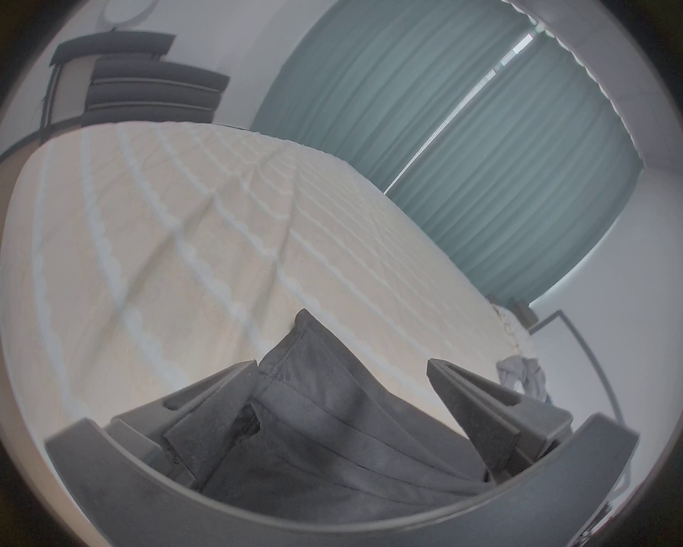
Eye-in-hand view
Between the spot at pixel (452, 253) and the spot at pixel (313, 261), the lens is nearest to the spot at pixel (313, 261).
When the spot at pixel (380, 402) and the spot at pixel (383, 170) are compared by camera distance, the farther is the spot at pixel (383, 170).
How much farther the spot at pixel (492, 231) is than the spot at pixel (404, 392) from the camera: 100 cm.
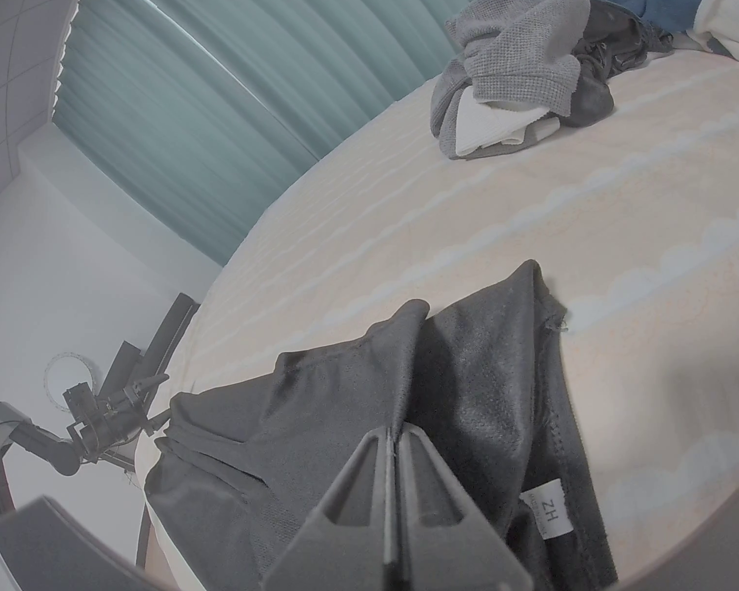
Between the spot at pixel (331, 339) and the spot at pixel (210, 222), the lens is nearest to the spot at pixel (331, 339).
When the spot at pixel (241, 109) and the spot at pixel (526, 505) are compared by camera distance, the farther is the spot at pixel (241, 109).
How much farther the spot at pixel (188, 102) is than the spot at pixel (356, 143) from the camera: 40 cm.
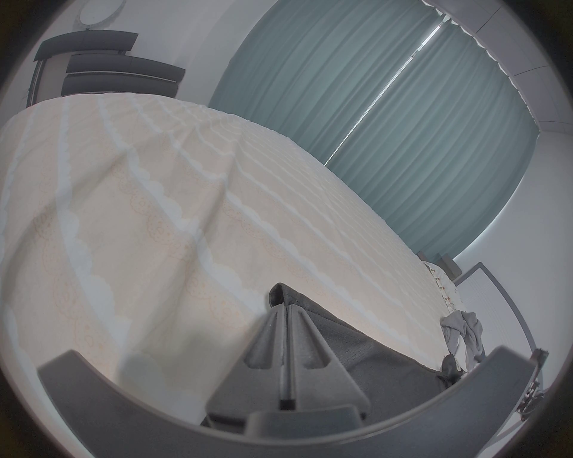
Between the spot at pixel (413, 269) and the spot at pixel (328, 142), the lens is nearest to the spot at pixel (413, 269).
When the spot at pixel (385, 110) and the spot at pixel (285, 218) are compared by camera distance, the farther is the spot at pixel (385, 110).
How much farther the spot at pixel (418, 163) is than the spot at pixel (232, 245) from the camera: 89 cm.
